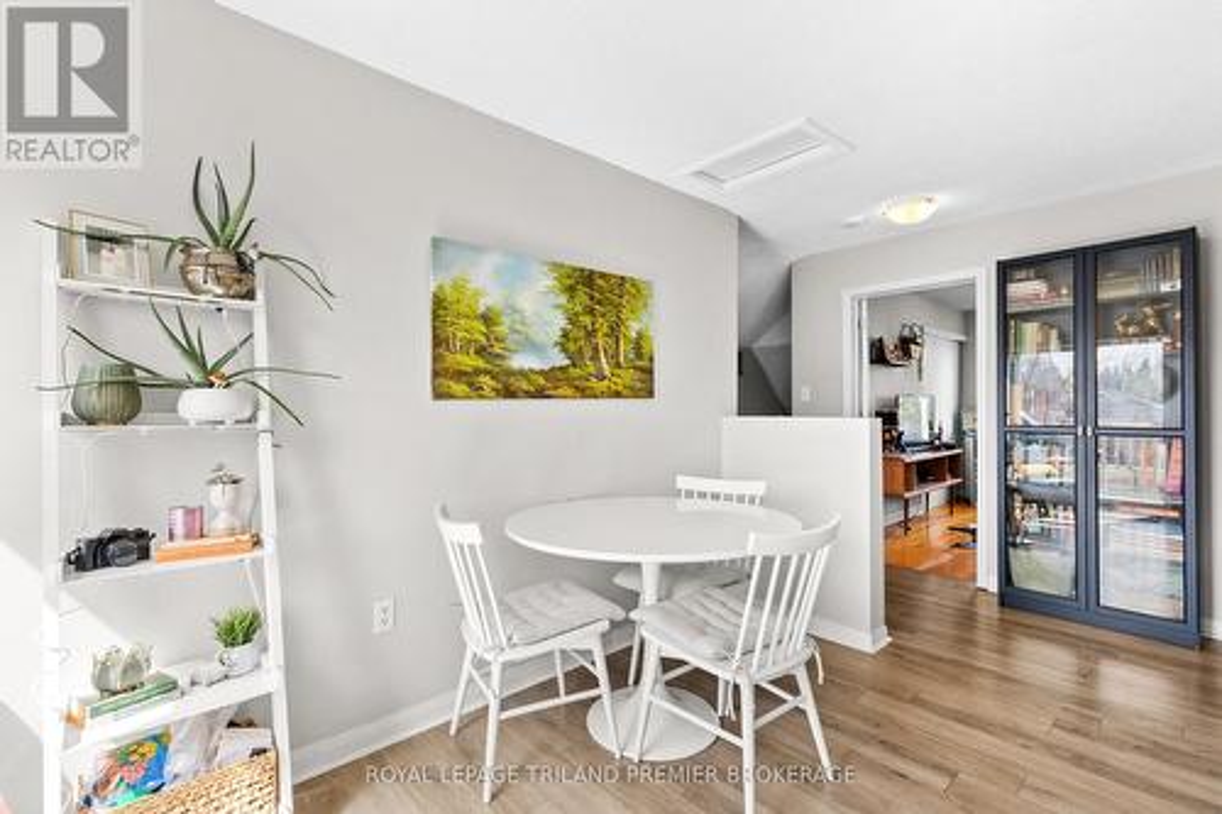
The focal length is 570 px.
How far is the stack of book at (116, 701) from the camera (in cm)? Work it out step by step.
Opposite edges: (66, 719), (178, 680)
Physical size: about 28.4 cm
Apparent size = sqrt((178 - 66)^2 + (719 - 680)^2) = 119 px
Depth = focal length * physical size / apparent size = 570 * 28.4 / 119 = 136.0 cm
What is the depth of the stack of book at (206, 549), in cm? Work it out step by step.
Opposite edges: (153, 554), (260, 541)
Physical size: about 27.7 cm
Apparent size = sqrt((260 - 153)^2 + (554 - 541)^2) = 108 px
Depth = focal length * physical size / apparent size = 570 * 27.7 / 108 = 146.2 cm
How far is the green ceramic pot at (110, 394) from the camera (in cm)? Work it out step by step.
Opposite edges: (71, 397), (141, 397)
Physical size: about 16.9 cm
Apparent size = 141 - 71 = 70 px
Depth = focal length * physical size / apparent size = 570 * 16.9 / 70 = 137.6 cm
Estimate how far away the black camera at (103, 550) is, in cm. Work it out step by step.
Opposite edges: (65, 555), (152, 542)
Physical size: about 21.2 cm
Apparent size = sqrt((152 - 65)^2 + (555 - 542)^2) = 88 px
Depth = focal length * physical size / apparent size = 570 * 21.2 / 88 = 137.3 cm
